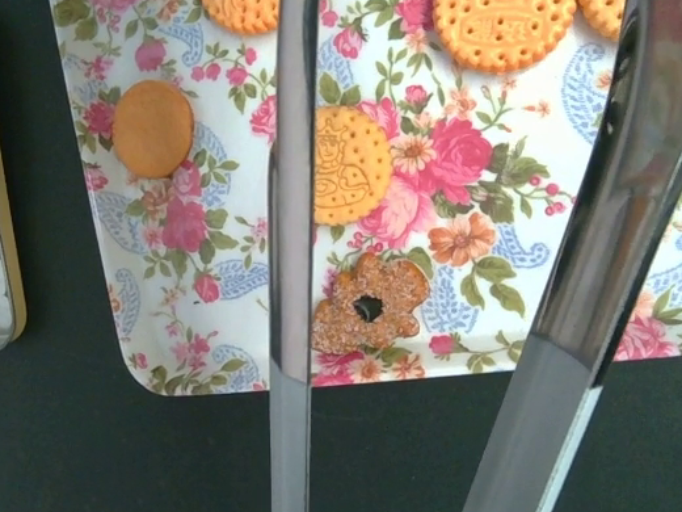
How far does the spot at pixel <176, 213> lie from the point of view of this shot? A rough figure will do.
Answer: Maybe 0.26 meters.
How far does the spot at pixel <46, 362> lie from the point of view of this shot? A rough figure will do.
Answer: Maybe 0.29 meters.
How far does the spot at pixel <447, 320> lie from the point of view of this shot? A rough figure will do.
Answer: Maybe 0.24 meters.
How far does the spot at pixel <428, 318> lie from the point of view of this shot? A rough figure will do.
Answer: Maybe 0.24 meters.
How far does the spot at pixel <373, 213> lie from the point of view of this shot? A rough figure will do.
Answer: Maybe 0.24 meters.
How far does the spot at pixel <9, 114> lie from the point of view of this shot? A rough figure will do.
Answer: Maybe 0.28 meters.
